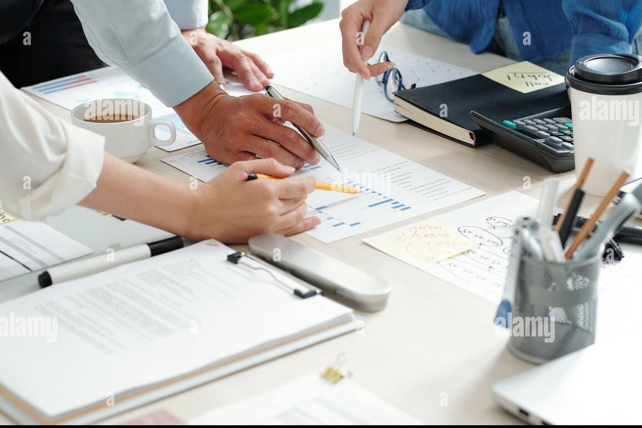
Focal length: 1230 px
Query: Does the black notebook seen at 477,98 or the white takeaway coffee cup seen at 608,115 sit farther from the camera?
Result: the black notebook
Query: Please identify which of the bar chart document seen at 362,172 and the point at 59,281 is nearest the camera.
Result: the point at 59,281
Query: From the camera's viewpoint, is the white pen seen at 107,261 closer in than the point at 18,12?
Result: yes
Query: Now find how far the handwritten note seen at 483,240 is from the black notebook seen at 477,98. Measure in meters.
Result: 0.319 meters
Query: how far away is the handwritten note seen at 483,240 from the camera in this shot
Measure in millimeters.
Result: 1104 millimeters
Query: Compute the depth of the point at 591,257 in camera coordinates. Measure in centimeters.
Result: 91.5 centimeters
